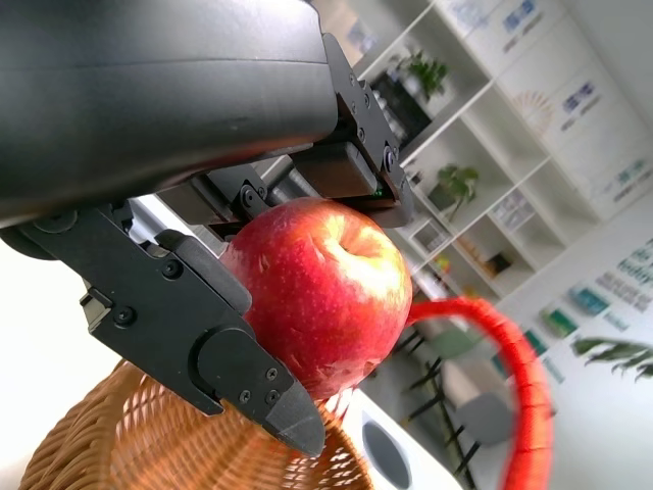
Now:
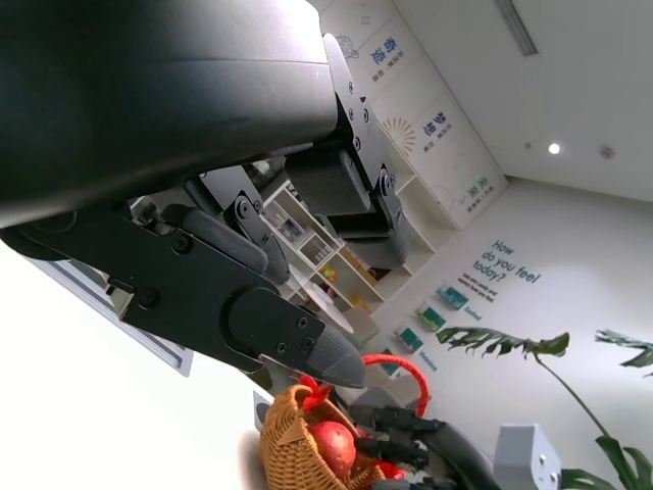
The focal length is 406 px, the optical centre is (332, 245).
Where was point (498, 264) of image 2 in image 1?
[651, 267]
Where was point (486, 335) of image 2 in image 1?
[642, 352]
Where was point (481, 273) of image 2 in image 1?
[627, 275]
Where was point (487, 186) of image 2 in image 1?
[642, 171]
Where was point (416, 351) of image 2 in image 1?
[539, 357]
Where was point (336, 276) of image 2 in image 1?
[449, 266]
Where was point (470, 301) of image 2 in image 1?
[612, 307]
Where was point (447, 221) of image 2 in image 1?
[585, 211]
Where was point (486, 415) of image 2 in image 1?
[629, 447]
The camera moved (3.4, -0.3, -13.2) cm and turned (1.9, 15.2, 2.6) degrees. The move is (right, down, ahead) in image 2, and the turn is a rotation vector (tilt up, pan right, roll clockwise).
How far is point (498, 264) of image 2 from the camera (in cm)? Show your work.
Match in image 1: (651, 267)
Lens distortion: small
With the camera's turn undone = (651, 267) rotated by (-1.9, -15.2, -2.6) degrees = (505, 266)
Shift in x = 505 - 498 = 7 px, too small to triangulate
Estimated depth ~ 346.0 cm
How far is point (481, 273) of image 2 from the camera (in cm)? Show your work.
Match in image 1: (627, 275)
Lens distortion: small
With the camera's turn undone = (627, 275) rotated by (-1.9, -15.2, -2.6) degrees = (488, 274)
Shift in x = 488 - 481 = 7 px, too small to triangulate
Estimated depth ~ 353.1 cm
